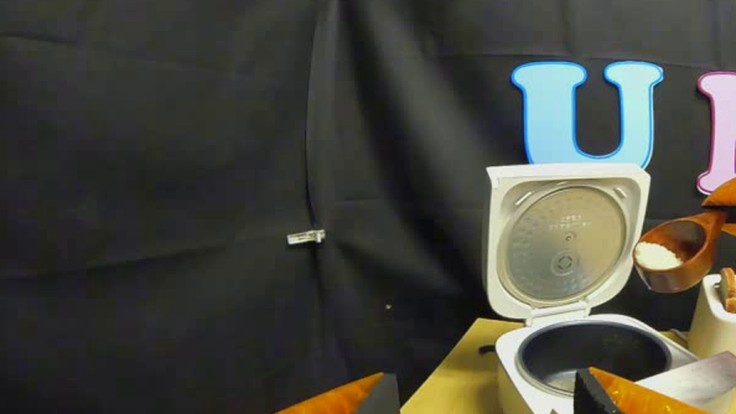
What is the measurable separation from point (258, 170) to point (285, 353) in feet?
1.60

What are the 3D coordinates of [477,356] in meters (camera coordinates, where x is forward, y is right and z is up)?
(0.722, 0.204, -0.343)

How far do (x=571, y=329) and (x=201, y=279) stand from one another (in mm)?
666

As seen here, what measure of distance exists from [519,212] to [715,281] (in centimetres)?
45.6

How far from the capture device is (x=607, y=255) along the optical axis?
50.1cm

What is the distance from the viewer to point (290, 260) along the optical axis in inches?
36.87

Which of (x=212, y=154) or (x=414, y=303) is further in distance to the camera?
(x=414, y=303)

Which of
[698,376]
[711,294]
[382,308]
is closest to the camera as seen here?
[698,376]

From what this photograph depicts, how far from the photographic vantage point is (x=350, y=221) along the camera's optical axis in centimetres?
100.1

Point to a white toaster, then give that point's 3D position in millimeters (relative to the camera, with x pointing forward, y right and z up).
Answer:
[735,325], at (372, 523, -215)

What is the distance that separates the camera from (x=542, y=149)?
0.79m

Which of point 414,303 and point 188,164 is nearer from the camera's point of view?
point 188,164

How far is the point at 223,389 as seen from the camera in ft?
2.39

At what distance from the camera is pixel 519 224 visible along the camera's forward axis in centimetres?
47.9

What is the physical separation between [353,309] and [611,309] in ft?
2.13

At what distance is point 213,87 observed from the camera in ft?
2.40

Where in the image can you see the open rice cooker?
[579, 363]

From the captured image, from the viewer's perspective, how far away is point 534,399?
0.37m

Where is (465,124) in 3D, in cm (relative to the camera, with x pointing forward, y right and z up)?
(86.4, 21.6, 21.4)
